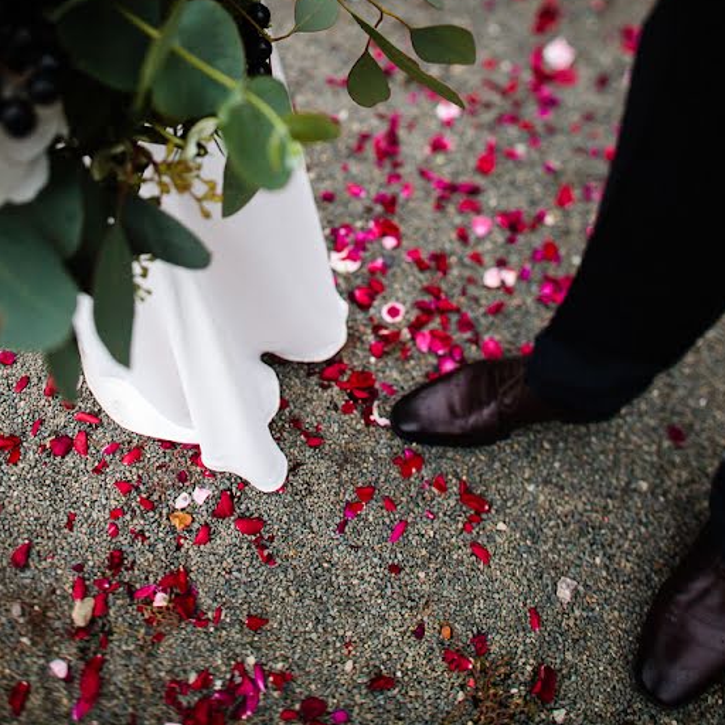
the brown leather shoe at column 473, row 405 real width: 0.095 m
